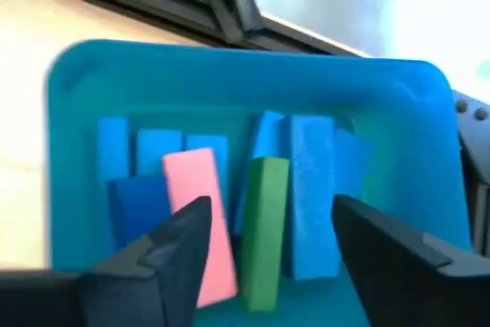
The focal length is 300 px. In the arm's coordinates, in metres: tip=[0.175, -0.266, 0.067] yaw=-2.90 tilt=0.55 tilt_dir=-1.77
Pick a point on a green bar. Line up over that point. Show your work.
Green bar: at (265, 231)
Going straight down, the gripper lands at: (234, 210)
Offset right in the image: about 0.011 m
Offset up in the image: about -0.010 m
Image right, in the arm's axes = (cos(yaw), sin(yaw)) = (cos(-2.90), sin(-2.90)) = (-0.971, -0.239)
Image up, in the arm's axes = (-sin(yaw), cos(yaw)) = (0.239, -0.971)
Move = offset right * image right + offset up * image up = 0.011 * (-0.971, -0.239) + (-0.010) * (0.239, -0.971) = (-0.013, 0.007) m
Target = tip + move = (0.175, -0.266) + (-0.013, 0.007) = (0.162, -0.259) m
Distance to move = sqrt((-0.013)^2 + 0.007^2) = 0.015 m
Lined up to begin with (within 0.02 m)? 0.015 < 0.02, so yes
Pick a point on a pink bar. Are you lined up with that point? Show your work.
Pink bar: at (191, 178)
Going straight down, the gripper lands at: (234, 210)
Offset right in the image: about -0.025 m
Offset up in the image: about 0.015 m
Image right, in the arm's axes = (cos(yaw), sin(yaw)) = (cos(-2.90), sin(-2.90)) = (-0.971, -0.239)
Image up, in the arm's axes = (-sin(yaw), cos(yaw)) = (0.239, -0.971)
Move = offset right * image right + offset up * image up = -0.025 * (-0.971, -0.239) + 0.015 * (0.239, -0.971) = (0.028, -0.009) m
Target = tip + move = (0.175, -0.266) + (0.028, -0.009) = (0.203, -0.275) m
Distance to move = sqrt(0.028^2 + (-0.009)^2) = 0.029 m
Lined up (within 0.02 m)? 0.029 >= 0.02, so no
